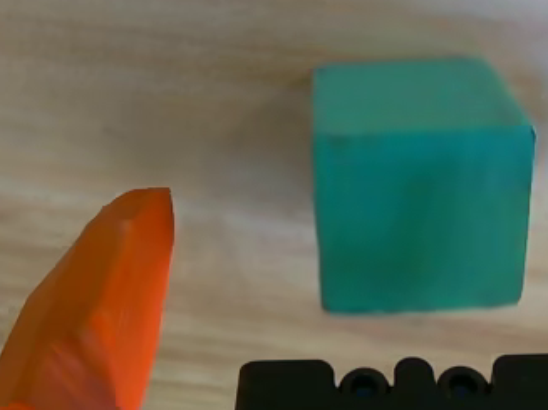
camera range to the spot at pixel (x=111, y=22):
15 cm.
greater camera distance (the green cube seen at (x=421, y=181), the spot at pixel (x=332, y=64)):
The spot at pixel (x=332, y=64).
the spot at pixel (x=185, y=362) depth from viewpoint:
20 cm.
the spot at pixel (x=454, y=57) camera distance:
15 cm.
